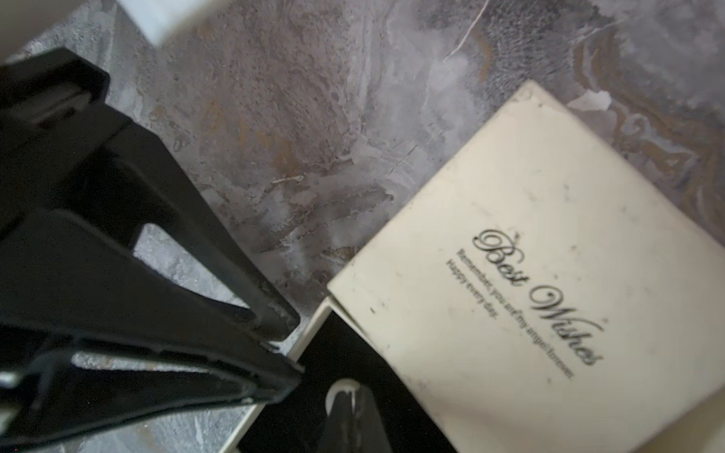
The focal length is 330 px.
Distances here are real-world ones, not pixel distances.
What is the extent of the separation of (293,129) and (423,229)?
8.0cm

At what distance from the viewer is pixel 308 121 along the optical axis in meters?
0.141

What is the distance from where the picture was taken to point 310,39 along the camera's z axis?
14.2 cm

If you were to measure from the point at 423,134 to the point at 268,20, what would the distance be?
0.287 ft

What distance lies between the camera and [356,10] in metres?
0.137

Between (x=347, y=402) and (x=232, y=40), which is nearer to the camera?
(x=347, y=402)

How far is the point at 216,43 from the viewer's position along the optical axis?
0.153 m

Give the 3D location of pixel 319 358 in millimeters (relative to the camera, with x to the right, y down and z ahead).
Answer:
(-15, 42, 113)

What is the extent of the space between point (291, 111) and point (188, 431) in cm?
14.6

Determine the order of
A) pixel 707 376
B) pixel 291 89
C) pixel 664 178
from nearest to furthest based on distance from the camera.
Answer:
pixel 707 376 < pixel 664 178 < pixel 291 89

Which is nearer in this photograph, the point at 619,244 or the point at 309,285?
the point at 619,244

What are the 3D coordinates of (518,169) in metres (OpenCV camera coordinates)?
(0.042, -0.014, 0.089)

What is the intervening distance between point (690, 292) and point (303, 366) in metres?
0.109

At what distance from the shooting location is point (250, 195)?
0.482 feet

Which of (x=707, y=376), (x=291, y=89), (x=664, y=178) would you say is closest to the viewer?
(x=707, y=376)

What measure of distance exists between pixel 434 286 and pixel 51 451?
22.7cm

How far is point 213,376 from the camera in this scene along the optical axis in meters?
0.095

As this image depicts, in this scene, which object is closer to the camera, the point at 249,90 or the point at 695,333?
the point at 695,333

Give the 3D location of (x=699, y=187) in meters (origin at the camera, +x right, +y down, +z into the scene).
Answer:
(0.109, -0.012, 0.108)

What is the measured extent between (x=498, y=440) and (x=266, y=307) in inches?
3.01

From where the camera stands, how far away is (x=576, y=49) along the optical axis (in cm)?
11.7

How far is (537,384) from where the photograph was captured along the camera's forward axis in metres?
0.086

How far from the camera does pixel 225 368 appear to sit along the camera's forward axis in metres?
0.090
